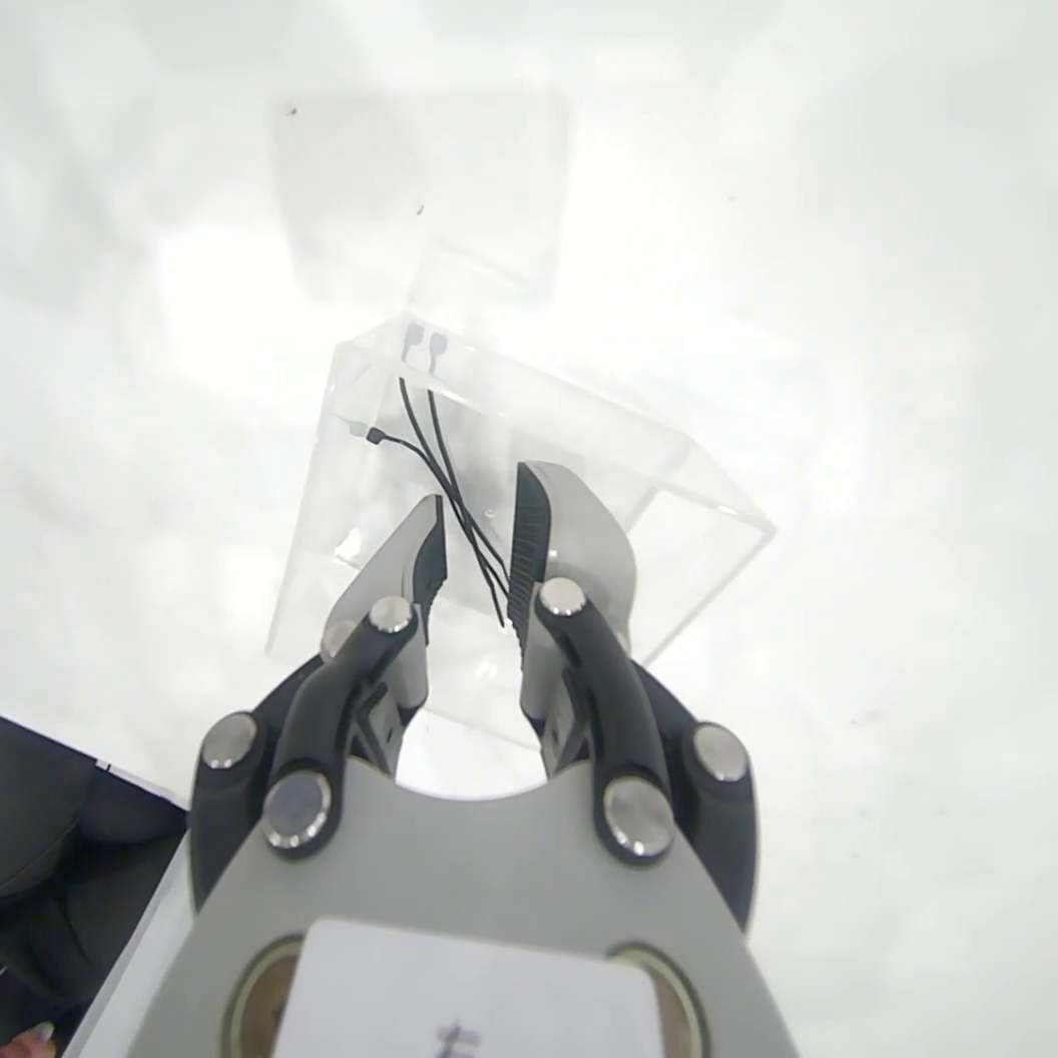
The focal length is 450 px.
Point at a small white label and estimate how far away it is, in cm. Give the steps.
Pixel: (373, 990)
Edges: (293, 988), (653, 988)
Apparent span = 653 − 293 = 360 px
True span ≈ 3.8 cm
Distance from the camera = focal length × true span ÷ apparent span = 450 × 3.8 ÷ 360 = 4.8 cm
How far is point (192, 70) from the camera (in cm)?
10.0
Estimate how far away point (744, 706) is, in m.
0.17
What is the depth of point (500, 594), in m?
0.16
